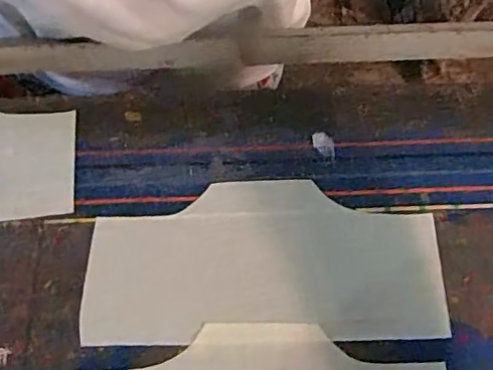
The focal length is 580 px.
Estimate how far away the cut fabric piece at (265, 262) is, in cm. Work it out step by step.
Edges: (86, 267), (440, 257)
True span ≈ 29.2 cm
Apparent span = √((440 − 86)² + (267 − 257)²) = 354 px
Depth = focal length × true span ÷ apparent span = 580 × 29.2 ÷ 354 = 47.8 cm
